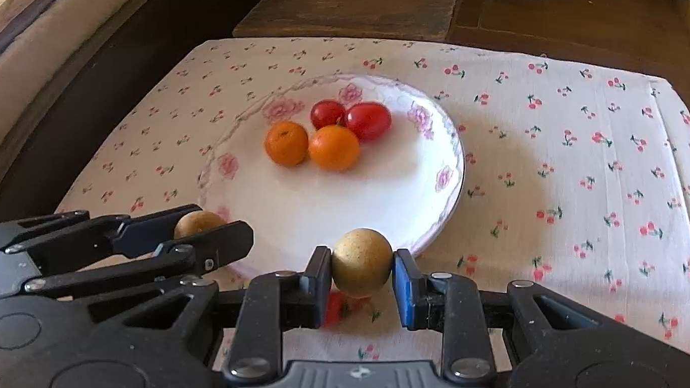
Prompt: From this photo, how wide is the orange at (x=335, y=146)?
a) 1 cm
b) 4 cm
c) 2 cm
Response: b

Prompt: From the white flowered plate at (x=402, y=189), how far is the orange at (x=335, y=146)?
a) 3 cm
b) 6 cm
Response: b

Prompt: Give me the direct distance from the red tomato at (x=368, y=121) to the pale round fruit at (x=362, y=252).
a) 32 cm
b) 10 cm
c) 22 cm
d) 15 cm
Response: d

